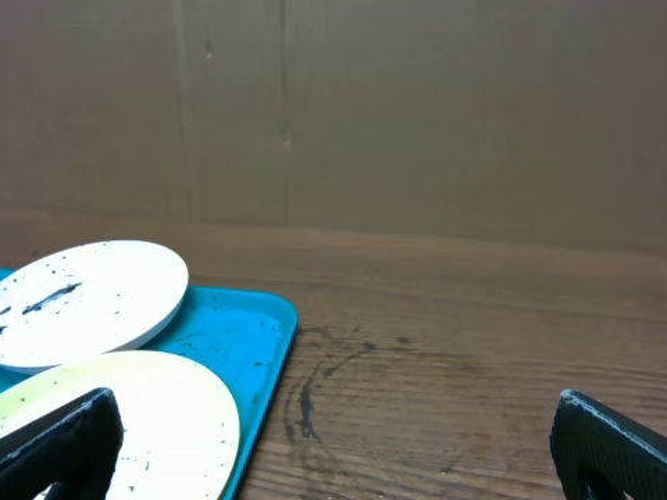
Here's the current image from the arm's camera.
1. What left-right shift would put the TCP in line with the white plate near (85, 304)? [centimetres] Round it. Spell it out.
twenty-four centimetres left
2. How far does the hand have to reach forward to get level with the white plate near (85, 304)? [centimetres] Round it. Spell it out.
thirty centimetres
